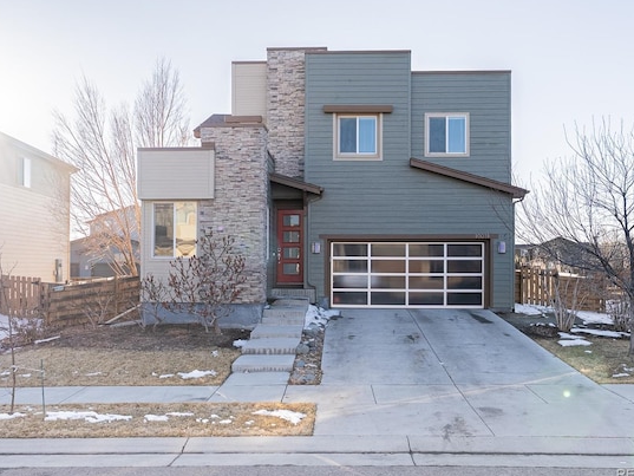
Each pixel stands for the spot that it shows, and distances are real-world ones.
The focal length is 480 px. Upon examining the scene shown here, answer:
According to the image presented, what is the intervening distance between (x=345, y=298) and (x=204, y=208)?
5.18m

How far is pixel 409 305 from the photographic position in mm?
14702

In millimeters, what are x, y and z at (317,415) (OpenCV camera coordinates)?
(0, 2408, 6504)

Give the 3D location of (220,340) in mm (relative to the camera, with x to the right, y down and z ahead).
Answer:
(-2190, 2322, 10788)

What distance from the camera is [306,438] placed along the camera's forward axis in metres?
5.69

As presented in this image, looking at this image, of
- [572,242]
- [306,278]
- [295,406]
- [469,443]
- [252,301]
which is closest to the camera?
[469,443]

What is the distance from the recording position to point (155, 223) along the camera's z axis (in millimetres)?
12777

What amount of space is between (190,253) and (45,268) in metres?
12.5

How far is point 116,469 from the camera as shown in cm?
499

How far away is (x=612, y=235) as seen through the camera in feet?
35.5

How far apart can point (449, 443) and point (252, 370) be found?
4.22 metres

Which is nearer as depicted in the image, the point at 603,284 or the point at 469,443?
the point at 469,443

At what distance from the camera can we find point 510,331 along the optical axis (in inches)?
461

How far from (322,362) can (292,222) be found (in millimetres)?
6439

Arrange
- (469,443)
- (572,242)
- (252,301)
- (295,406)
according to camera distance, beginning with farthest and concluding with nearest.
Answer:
1. (252,301)
2. (572,242)
3. (295,406)
4. (469,443)

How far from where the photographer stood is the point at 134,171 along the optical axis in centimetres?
1805

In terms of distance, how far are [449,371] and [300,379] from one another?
2726 millimetres

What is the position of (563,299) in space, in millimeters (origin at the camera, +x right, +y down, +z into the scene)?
(6572, 1632, 12718)

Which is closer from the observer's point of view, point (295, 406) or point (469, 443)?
point (469, 443)

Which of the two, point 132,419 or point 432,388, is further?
point 432,388

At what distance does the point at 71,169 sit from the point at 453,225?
50.3 feet

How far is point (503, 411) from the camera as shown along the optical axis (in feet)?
21.8

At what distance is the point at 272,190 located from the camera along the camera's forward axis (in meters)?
14.3
